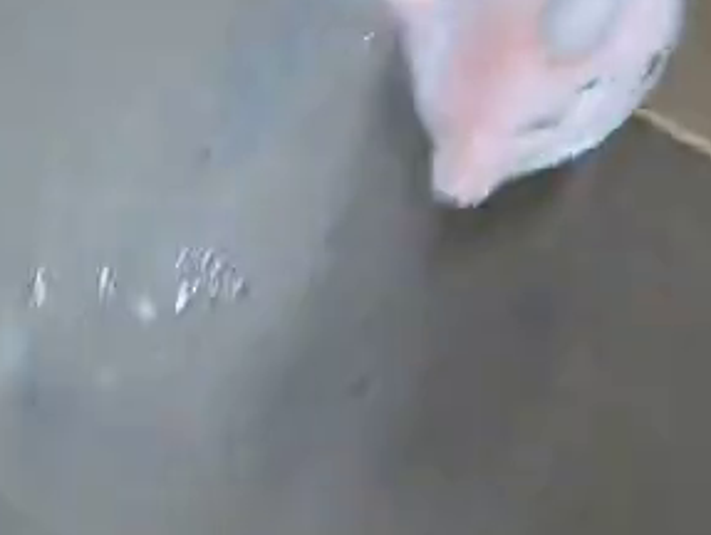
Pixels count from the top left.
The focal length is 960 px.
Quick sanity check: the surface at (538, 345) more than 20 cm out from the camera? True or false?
true

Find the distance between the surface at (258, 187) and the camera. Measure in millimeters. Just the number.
495

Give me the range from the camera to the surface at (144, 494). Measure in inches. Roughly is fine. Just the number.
20

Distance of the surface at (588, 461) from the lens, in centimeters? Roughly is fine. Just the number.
52

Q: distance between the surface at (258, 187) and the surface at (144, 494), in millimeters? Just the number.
173

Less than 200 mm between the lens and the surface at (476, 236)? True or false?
false

